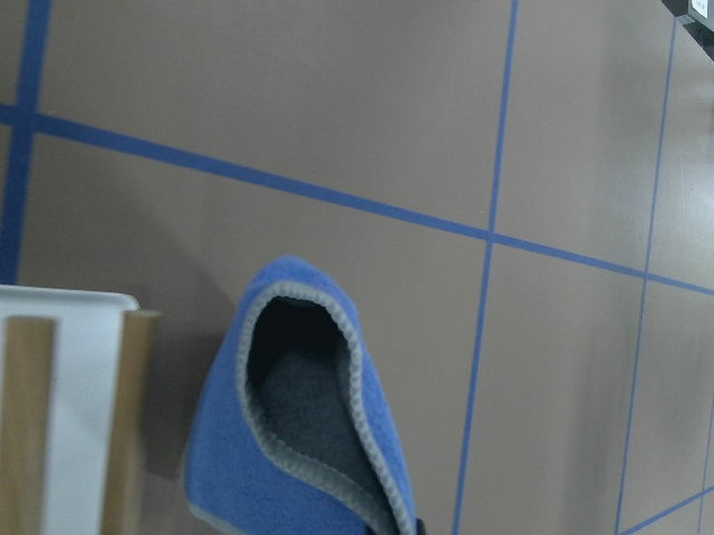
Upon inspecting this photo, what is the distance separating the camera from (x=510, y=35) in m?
0.523

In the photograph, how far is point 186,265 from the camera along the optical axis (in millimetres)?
324

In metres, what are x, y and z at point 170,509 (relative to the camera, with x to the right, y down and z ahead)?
(-0.119, 0.152, 0.328)

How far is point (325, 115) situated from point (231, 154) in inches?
3.29

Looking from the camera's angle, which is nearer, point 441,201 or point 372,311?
point 372,311

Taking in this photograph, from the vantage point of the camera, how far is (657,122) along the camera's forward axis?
0.770 metres

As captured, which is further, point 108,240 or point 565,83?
point 565,83

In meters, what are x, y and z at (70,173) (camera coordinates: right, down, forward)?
(-0.155, -0.053, 0.280)

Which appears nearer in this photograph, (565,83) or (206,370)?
(206,370)

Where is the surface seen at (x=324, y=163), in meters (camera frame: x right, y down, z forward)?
(-0.025, -0.080, 0.386)

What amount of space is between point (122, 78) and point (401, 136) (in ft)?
0.725

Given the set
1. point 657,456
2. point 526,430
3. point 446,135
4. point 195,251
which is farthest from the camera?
point 657,456

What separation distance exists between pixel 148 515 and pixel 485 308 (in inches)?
13.76

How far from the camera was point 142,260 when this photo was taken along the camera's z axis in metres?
0.307

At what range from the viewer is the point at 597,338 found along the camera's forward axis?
68.6 centimetres

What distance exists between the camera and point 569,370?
643mm

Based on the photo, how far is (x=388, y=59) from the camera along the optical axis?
421 mm

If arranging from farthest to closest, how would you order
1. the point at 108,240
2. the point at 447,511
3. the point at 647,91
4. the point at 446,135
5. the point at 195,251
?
the point at 647,91
the point at 447,511
the point at 446,135
the point at 195,251
the point at 108,240

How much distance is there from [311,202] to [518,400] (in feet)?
1.132

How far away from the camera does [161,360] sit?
31.8 centimetres

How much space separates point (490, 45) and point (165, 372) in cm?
41.8

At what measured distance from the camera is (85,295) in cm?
28.6

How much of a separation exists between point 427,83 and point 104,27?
0.262 m
